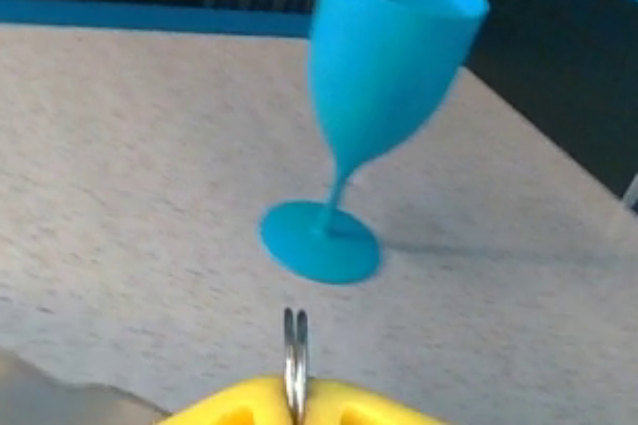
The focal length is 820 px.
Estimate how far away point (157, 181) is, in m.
0.498
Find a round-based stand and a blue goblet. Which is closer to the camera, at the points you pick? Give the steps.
Round-based stand: at (339, 256), depth: about 47.4 cm
Blue goblet: at (396, 21), depth: about 37.5 cm
Compare the depths: 37.5 < 47.4
Answer: blue goblet
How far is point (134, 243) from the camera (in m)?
0.442
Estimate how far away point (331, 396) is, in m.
0.085
